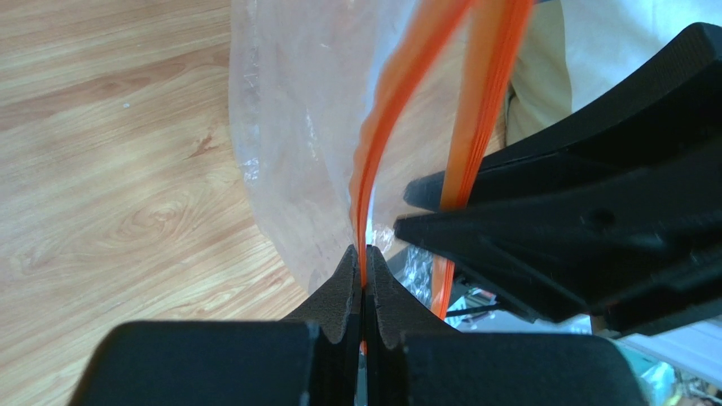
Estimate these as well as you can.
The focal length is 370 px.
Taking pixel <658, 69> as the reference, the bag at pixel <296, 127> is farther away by 22.5 centimetres.
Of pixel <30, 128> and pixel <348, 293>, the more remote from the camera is pixel <30, 128>.
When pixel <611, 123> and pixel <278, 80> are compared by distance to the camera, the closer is pixel <611, 123>.
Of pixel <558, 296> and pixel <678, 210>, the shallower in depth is pixel <678, 210>.
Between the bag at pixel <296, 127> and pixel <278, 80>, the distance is 4.4 centimetres.
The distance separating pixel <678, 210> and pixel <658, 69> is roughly 5.3 centimetres.
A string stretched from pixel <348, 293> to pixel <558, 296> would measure 10.7 centimetres.
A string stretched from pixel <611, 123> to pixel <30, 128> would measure 32.5 centimetres.
